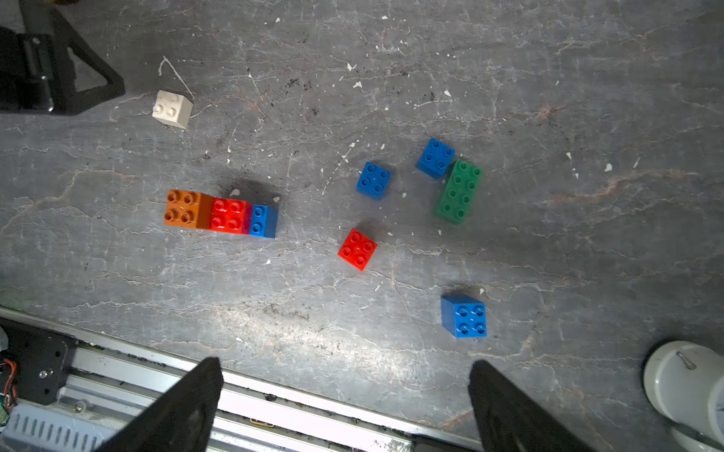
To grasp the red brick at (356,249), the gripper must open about 31 millimetres.
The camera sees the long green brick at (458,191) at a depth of 287 millimetres.
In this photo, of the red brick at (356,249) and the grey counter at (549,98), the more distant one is the grey counter.
